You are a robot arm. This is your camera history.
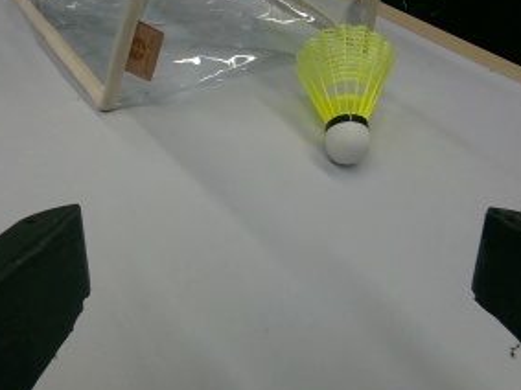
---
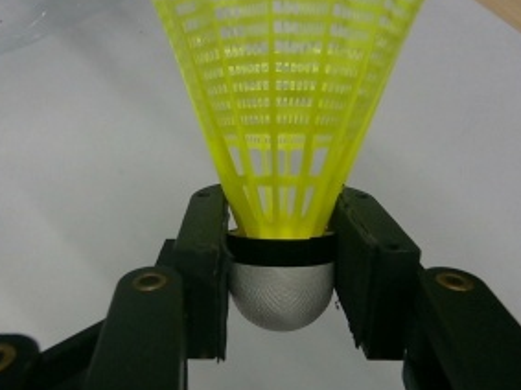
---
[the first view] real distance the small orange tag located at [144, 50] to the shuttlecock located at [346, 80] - 0.124 meters.
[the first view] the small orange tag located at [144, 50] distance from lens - 0.240 meters.
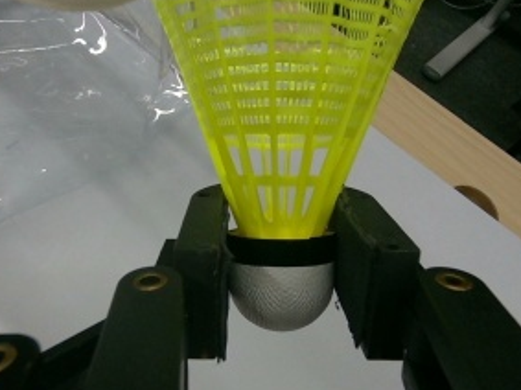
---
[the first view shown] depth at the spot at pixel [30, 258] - 0.063 meters.
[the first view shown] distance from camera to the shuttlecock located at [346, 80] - 0.244 meters.
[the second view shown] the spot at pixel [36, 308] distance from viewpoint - 0.166 meters.
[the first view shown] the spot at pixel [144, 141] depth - 0.239 meters.
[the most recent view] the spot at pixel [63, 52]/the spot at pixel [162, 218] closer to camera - The spot at pixel [162, 218].
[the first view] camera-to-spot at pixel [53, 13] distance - 0.332 meters.
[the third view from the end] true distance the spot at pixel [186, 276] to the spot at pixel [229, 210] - 0.045 meters.
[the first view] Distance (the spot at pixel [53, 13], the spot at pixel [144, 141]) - 0.186 meters.
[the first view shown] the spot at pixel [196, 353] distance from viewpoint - 0.154 meters.
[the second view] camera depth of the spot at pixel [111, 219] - 0.183 meters.
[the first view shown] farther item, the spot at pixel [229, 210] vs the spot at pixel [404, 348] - The spot at pixel [229, 210].
